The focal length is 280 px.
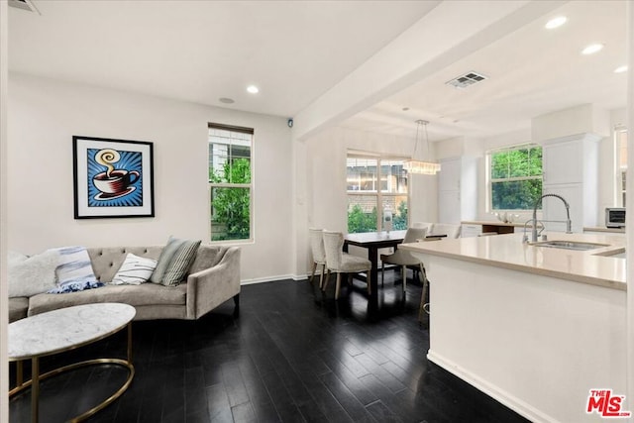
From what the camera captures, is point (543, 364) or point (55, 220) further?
point (55, 220)

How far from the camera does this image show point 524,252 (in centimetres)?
199

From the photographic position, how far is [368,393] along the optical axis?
1832 millimetres

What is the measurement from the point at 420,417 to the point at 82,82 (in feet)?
15.5

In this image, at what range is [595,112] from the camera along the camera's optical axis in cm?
420

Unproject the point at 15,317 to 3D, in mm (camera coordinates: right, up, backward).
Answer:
(-2519, -885, -2332)

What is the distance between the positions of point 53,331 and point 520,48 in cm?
433

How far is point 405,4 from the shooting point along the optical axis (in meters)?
2.08

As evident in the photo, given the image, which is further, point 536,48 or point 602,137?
point 602,137

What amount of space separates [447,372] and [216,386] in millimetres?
1658

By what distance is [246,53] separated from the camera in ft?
9.09

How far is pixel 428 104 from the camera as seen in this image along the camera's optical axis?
165 inches

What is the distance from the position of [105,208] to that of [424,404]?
155 inches

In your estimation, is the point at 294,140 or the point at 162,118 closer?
the point at 162,118

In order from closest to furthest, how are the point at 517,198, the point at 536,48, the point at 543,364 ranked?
the point at 543,364
the point at 536,48
the point at 517,198

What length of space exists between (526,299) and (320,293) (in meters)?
2.64

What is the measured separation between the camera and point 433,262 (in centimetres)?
227

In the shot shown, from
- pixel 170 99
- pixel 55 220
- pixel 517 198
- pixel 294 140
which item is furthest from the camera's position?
pixel 517 198

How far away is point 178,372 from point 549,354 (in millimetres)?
2411

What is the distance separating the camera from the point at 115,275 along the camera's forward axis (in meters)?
3.02

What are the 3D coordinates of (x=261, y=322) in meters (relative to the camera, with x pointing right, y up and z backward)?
(-0.60, -1.19, -2.99)

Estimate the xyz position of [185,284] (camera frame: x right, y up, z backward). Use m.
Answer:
(-1.36, -0.76, -2.89)

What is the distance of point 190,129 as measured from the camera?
13.1ft
